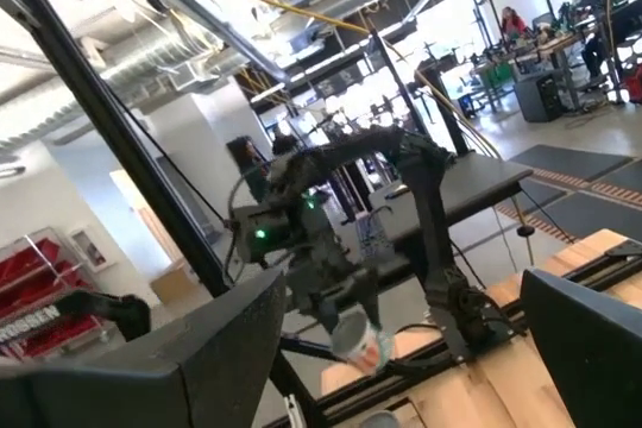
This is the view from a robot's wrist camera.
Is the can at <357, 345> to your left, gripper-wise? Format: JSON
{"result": true}
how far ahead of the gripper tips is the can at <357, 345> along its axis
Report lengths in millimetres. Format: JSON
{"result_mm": 313}
